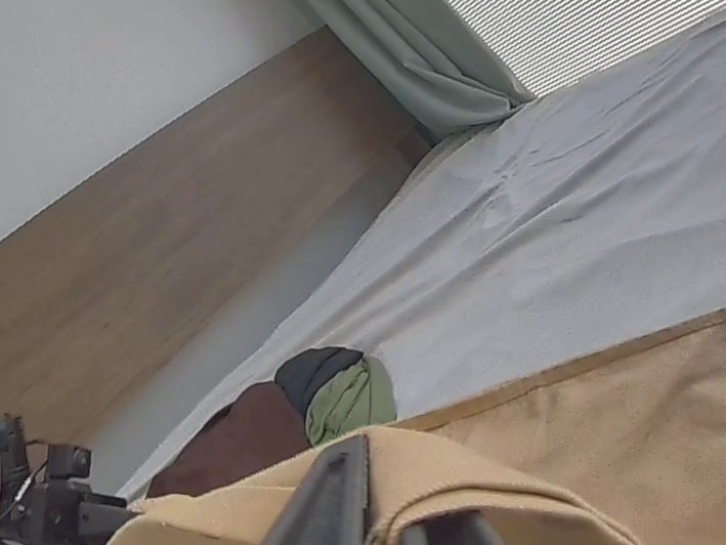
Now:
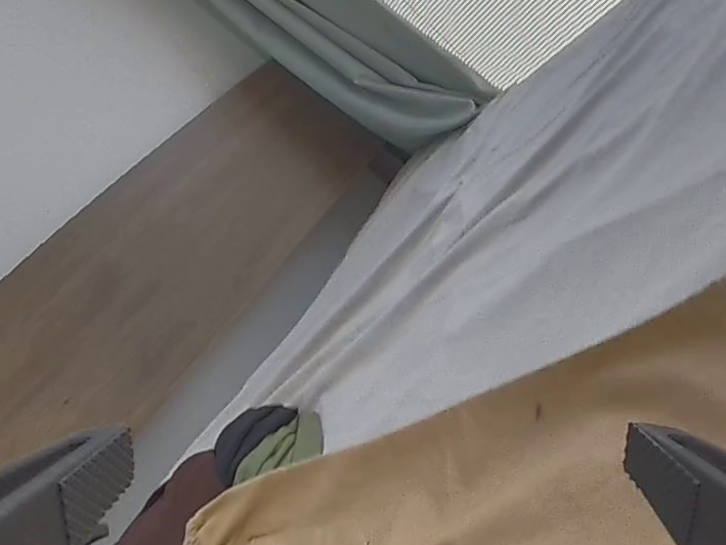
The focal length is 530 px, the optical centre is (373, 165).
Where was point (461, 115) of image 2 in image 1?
[496, 112]
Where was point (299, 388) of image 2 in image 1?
[353, 335]
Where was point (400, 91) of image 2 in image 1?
[443, 79]
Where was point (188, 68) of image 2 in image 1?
[244, 23]
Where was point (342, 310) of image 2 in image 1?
[388, 272]
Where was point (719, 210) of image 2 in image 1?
out of view
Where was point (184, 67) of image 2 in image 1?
[240, 21]
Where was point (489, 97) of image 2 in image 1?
[525, 100]
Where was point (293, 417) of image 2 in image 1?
[359, 358]
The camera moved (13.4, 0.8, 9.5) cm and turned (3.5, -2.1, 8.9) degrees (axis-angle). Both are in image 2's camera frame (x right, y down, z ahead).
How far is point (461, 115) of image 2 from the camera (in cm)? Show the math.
Same point in image 1: (496, 112)
Lens distortion: small
Without the rotation = (496, 112) rotated by (-3.5, 2.1, -8.9) degrees = (509, 124)
Shift in x = 509 − 461 = 48 px
Pixels from centre = 509 − 373 = 136 px
Depth = (focal length × move right − pixels from centre × move ahead) ÷ shift = (530 × 13.4 − 136 × 9.5) ÷ 48 = (7102 − 1292) ÷ 48 = 5810 ÷ 48 = 121.0 cm
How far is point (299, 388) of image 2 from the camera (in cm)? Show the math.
Same point in image 1: (353, 335)
Lens distortion: too large to triangulate
Depth ≈ 64.5 cm
